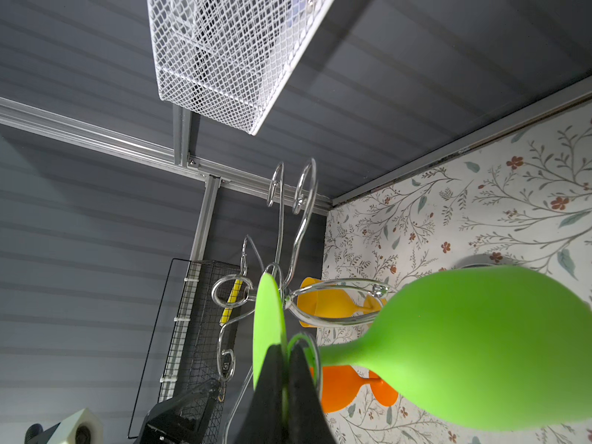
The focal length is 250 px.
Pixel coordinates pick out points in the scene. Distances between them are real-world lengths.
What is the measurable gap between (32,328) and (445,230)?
0.827m

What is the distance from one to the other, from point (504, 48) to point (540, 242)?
8.79 inches

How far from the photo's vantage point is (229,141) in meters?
0.573

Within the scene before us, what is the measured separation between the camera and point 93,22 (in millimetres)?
321

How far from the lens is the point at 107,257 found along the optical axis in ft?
1.879

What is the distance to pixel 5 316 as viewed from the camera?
1.587 ft

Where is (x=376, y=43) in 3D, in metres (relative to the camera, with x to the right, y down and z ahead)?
(0.100, -0.210, 0.311)

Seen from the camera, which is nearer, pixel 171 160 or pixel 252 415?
pixel 252 415

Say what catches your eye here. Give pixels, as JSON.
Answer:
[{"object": "green wine glass", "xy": [483, 346]}]

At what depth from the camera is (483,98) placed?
1.234ft

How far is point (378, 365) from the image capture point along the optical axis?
0.335ft

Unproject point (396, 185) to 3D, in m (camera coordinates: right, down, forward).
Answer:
(0.219, -0.076, 0.555)

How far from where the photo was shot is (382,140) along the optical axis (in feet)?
1.644

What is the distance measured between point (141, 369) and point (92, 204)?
1.254ft

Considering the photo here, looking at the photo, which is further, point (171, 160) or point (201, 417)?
point (171, 160)

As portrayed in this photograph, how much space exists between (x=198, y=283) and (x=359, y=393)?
44.1 cm

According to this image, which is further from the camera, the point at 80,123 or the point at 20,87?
the point at 80,123

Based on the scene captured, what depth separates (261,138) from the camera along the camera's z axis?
0.548 metres
